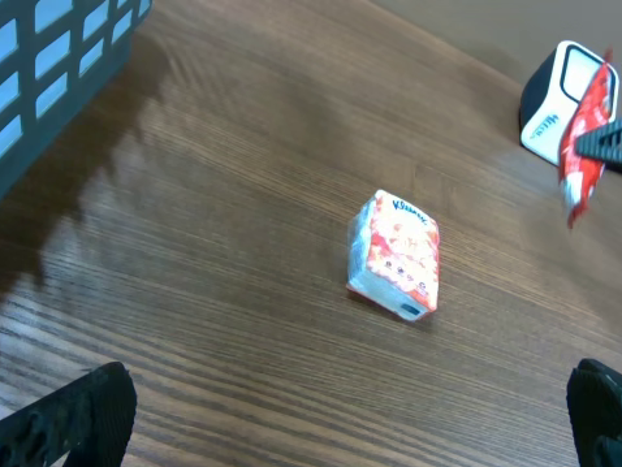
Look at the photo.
Distance from the fingertips to the red stick sachet: 26 cm.
